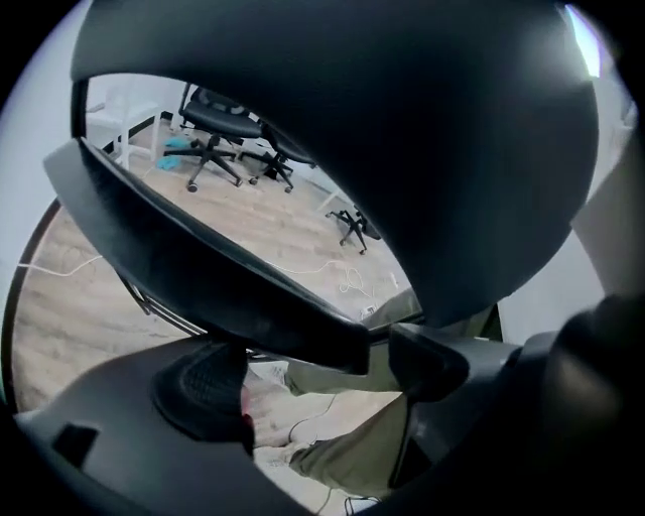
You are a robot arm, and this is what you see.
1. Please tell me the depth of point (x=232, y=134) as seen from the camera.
681 mm
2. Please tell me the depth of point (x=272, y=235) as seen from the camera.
1126 mm
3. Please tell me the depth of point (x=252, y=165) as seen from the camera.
1381 mm
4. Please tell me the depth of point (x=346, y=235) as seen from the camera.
1772 mm
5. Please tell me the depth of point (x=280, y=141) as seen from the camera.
1059 mm
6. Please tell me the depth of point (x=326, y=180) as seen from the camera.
2309 mm
